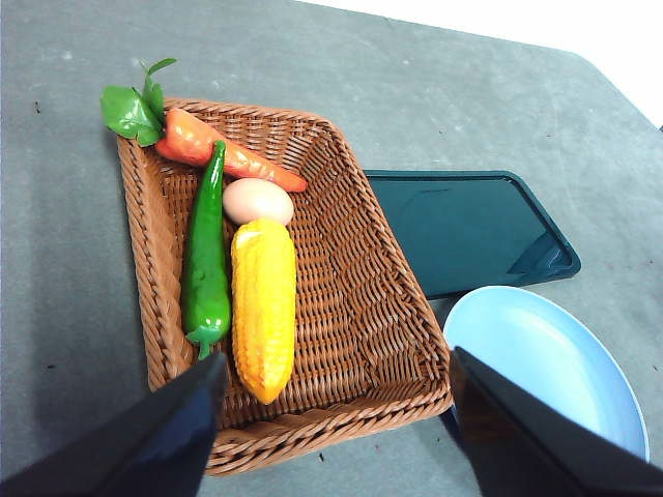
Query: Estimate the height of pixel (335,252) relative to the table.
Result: 1.8 centimeters
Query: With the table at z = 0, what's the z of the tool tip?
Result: 22.1 centimeters
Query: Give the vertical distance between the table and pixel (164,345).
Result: 6.1 centimeters
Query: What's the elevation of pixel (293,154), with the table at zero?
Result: 2.9 centimeters
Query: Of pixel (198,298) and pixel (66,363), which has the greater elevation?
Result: Pixel (198,298)
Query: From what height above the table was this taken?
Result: 32.8 centimeters
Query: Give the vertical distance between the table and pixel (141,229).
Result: 6.6 centimeters
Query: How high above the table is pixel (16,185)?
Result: 0.0 centimeters
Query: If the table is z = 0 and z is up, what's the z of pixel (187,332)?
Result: 3.8 centimeters
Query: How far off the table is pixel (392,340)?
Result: 3.6 centimeters
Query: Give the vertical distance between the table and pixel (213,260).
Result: 4.2 centimeters
